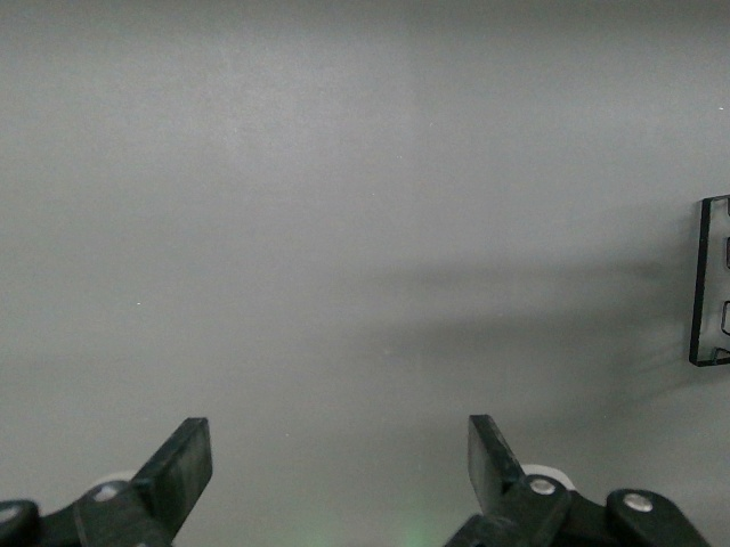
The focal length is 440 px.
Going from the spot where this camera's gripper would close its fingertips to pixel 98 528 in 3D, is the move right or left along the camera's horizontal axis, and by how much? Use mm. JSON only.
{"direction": "left", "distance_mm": 46}

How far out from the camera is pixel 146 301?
558 mm

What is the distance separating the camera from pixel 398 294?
0.56m

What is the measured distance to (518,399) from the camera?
605 mm

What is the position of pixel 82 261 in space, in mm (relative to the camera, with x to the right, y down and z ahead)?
(-354, -21, 543)

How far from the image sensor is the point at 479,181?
53.4cm

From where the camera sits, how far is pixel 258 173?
1.719ft

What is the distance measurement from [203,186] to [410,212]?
0.25 metres

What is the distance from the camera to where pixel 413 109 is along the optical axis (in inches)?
20.15

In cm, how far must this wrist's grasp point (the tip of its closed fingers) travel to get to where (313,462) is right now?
50.2

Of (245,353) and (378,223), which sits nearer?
(378,223)

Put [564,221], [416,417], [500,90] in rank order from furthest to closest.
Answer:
[416,417]
[564,221]
[500,90]

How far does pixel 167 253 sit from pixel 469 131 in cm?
39.5

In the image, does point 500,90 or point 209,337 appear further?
point 209,337

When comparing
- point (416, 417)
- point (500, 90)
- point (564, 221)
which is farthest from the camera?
point (416, 417)

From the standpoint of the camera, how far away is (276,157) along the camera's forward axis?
52.0cm

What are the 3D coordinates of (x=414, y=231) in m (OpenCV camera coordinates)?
(0.057, -0.057, 0.546)

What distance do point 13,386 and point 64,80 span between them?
0.40 m

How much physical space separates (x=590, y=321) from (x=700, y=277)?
5.92 inches

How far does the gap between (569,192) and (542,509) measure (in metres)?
0.52

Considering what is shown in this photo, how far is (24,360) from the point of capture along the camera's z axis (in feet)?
1.88

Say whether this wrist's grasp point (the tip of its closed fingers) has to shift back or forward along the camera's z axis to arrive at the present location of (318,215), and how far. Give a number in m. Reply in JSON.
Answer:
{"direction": "forward", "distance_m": 0.374}

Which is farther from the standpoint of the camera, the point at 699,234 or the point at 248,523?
the point at 248,523

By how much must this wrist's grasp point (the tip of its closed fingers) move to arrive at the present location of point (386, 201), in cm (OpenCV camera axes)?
(3.2, -15.6, 37.2)

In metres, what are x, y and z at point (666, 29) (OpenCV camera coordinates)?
(0.339, -0.284, 0.499)

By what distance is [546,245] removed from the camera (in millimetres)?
556

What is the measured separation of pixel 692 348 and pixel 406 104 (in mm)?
500
